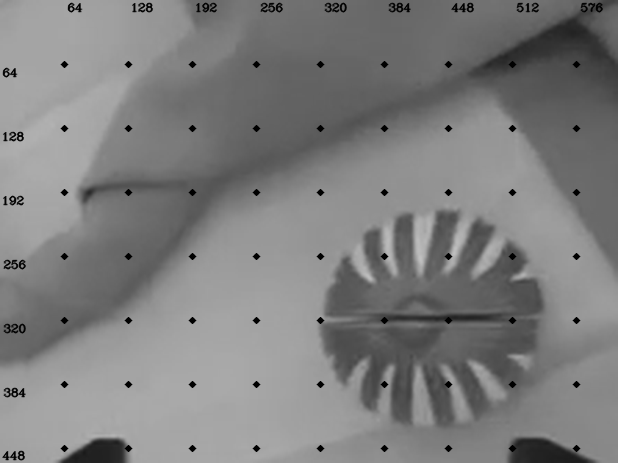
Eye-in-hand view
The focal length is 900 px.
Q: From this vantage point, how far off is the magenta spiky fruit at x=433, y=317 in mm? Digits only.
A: 211
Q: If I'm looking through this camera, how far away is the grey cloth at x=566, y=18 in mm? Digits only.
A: 234
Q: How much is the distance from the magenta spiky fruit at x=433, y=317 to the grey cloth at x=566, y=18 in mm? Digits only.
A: 84
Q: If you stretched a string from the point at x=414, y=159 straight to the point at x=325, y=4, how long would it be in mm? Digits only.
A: 54
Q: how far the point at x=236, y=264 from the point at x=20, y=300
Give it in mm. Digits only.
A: 66
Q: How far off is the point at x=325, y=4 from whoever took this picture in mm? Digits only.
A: 231
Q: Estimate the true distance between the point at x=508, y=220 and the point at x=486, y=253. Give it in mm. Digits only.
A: 41
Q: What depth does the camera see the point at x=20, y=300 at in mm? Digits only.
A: 263
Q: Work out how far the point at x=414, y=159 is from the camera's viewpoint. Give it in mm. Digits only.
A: 262
